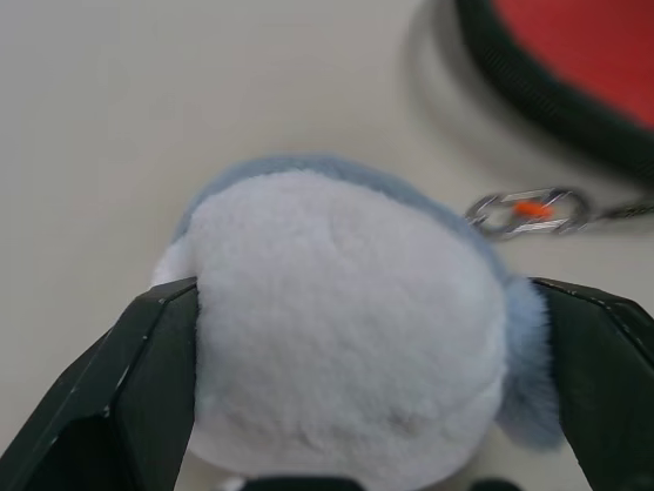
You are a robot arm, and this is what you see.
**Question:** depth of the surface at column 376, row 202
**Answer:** It's roughly 9.0 cm from the lens.

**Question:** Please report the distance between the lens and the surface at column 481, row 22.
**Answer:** That's 15.0 cm.

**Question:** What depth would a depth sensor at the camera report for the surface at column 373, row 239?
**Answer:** About 8.5 cm.

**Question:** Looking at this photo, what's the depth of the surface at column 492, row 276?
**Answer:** I'd estimate 8.7 cm.

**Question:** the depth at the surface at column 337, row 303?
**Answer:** It's 8.0 cm away.

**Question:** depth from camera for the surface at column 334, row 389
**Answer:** The depth is 7.8 cm.

